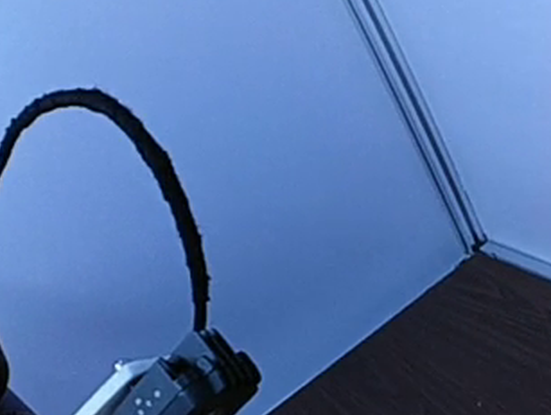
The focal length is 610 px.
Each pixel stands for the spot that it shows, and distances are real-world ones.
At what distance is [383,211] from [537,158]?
0.250m

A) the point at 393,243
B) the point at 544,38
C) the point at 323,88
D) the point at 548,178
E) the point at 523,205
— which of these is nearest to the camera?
the point at 544,38

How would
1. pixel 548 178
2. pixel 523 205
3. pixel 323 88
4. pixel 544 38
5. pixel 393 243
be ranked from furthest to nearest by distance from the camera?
1. pixel 393 243
2. pixel 323 88
3. pixel 523 205
4. pixel 548 178
5. pixel 544 38

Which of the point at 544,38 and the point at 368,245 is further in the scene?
the point at 368,245

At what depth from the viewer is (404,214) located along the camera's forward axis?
856mm

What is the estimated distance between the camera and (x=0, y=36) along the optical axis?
646 millimetres

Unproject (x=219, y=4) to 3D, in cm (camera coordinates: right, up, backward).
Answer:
(-7.4, 24.9, -72.5)

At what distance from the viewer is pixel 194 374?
18.2 cm

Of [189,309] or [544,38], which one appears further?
[189,309]

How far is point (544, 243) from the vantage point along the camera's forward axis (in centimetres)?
73.2

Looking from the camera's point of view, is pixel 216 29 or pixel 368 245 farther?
pixel 368 245

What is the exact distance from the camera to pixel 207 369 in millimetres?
183

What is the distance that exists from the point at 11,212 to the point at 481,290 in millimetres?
593

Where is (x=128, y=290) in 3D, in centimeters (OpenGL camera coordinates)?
(-18.4, -9.8, -74.2)

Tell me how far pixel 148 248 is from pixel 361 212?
0.293 m

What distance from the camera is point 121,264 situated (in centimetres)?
73.5

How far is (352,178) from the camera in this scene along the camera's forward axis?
0.822 m

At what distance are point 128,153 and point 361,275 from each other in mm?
362

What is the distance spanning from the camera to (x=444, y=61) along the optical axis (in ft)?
2.353

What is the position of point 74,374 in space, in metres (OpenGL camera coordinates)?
(-0.262, -0.203, -0.732)

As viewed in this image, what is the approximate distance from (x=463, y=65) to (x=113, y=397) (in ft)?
1.983

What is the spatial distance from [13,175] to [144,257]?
0.627 ft

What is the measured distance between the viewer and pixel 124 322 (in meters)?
0.747
